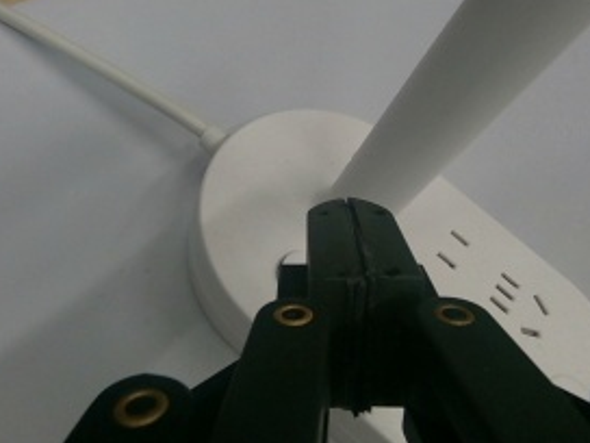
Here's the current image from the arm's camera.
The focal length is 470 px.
[request] What's the z-distance of the spot at (562, 381) from the camera, in meters?
[reply] It's roughly 0.160 meters from the lens.
[request] closer to camera: the spot at (348, 181) or the spot at (14, 187)?
[reply] The spot at (348, 181), by the look of it.
[request] Tell me how far into the scene the spot at (536, 35) sits, measured from the camera. (in meters)
[reply] Somewhere near 0.085 meters.
[request] Looking at this photo, what's the depth of the spot at (261, 250), in meters?
[reply] Roughly 0.148 meters.
[request] ok so the spot at (447, 155) and the spot at (300, 94), which one is further away from the camera in this shot
[reply] Looks like the spot at (300, 94).
